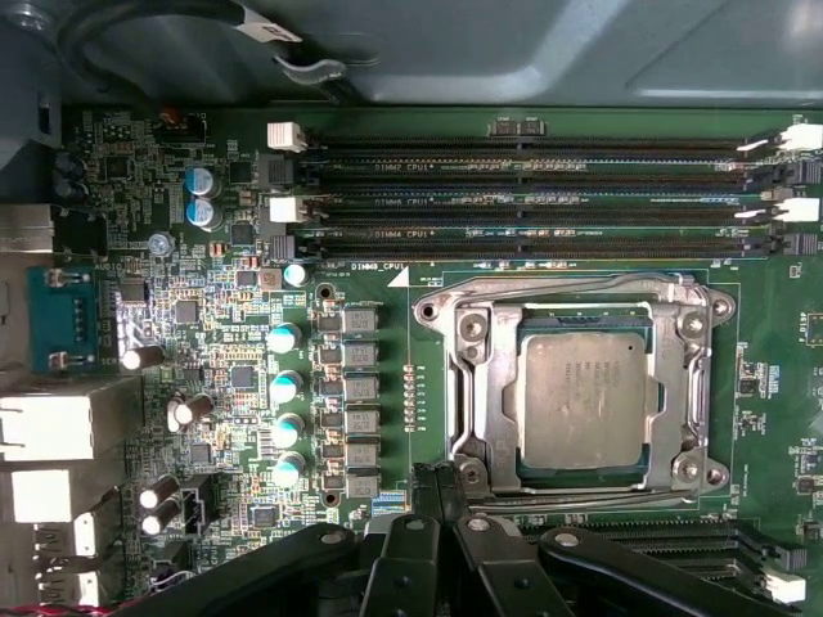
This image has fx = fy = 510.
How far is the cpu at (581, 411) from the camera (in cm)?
16.1
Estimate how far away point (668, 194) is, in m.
0.16
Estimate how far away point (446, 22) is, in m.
0.12
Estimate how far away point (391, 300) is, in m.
0.16
